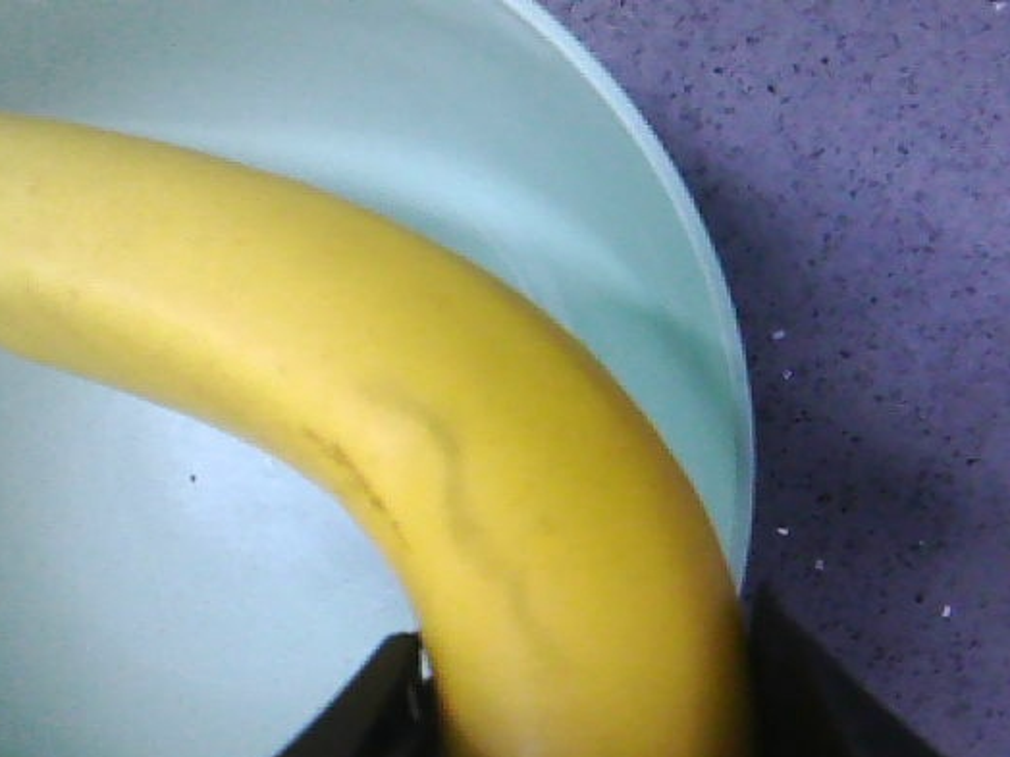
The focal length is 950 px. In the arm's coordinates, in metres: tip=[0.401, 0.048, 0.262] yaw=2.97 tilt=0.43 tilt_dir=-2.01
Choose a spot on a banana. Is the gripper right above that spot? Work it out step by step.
Banana: at (201, 284)
Going straight down, the gripper lands at: (598, 700)
Offset right in the image ≈ -0.042 m
Offset up in the image ≈ 0.048 m
Image right, in the arm's axes = (cos(yaw), sin(yaw)) = (cos(2.97), sin(2.97)) = (-0.985, 0.171)
Image up, in the arm's axes = (-sin(yaw), cos(yaw)) = (-0.171, -0.985)
Move = offset right · image right + offset up · image up = -0.042 · (-0.985, 0.171) + 0.048 · (-0.171, -0.985) = (0.033, -0.054) m
Target = tip + move = (0.401, 0.048) + (0.033, -0.054) = (0.434, -0.006) m
Distance to move = √(0.033² + (-0.054)²) = 0.063 m
Lined up (within 0.02 m)? 0.063 ≥ 0.02, so no
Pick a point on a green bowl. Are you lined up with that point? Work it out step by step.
Green bowl: at (176, 598)
Going straight down, the gripper lands at: (598, 700)
Offset right in the image ≈ -0.090 m
Offset up in the image ≈ 0.002 m
Image right, in the arm's axes = (cos(yaw), sin(yaw)) = (cos(2.97), sin(2.97)) = (-0.985, 0.171)
Image up, in the arm's axes = (-sin(yaw), cos(yaw)) = (-0.171, -0.985)
Move = offset right · image right + offset up · image up = -0.090 · (-0.985, 0.171) + 0.002 · (-0.171, -0.985) = (0.088, -0.017) m
Target = tip + move = (0.401, 0.048) + (0.088, -0.017) = (0.489, 0.031) m
Distance to move = √(0.088² + (-0.017)²) = 0.090 m
Lined up (within 0.02 m)? 0.090 ≥ 0.02, so no
